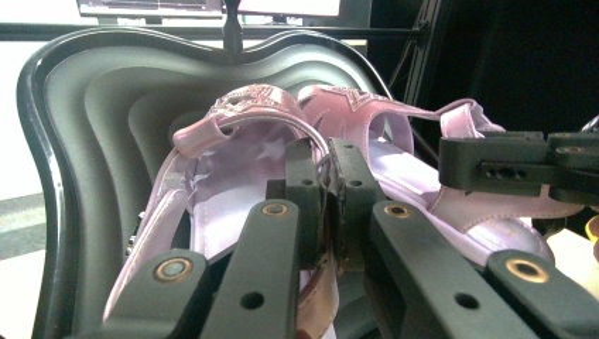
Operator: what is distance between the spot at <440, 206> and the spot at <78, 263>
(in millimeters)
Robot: 179 millimeters
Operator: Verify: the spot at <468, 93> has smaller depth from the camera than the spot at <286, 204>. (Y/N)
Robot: N
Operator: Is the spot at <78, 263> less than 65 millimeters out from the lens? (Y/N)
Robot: N
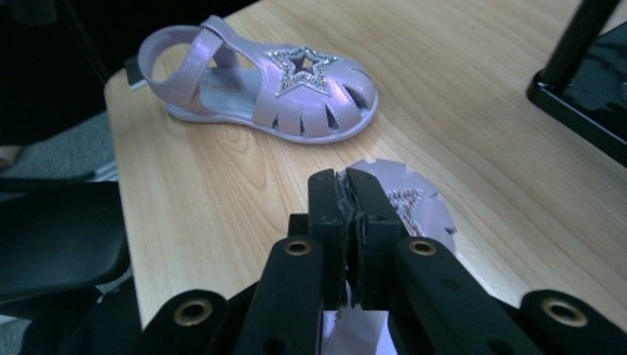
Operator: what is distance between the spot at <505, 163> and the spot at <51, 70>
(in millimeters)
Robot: 1129 millimeters
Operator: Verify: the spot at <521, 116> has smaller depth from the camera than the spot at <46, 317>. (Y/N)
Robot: Y
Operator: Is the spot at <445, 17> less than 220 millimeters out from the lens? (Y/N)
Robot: N
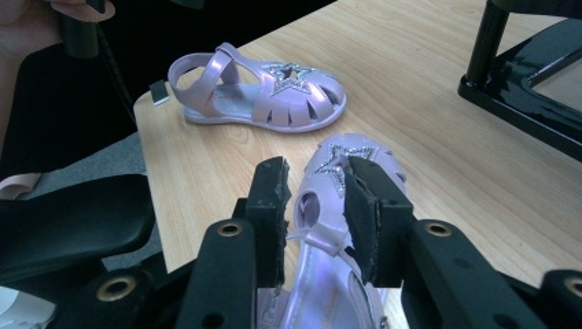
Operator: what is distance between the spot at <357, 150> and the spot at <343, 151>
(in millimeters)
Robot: 9 millimeters
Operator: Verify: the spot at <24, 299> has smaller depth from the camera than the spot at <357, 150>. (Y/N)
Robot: N
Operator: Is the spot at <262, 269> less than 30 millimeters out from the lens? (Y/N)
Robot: N
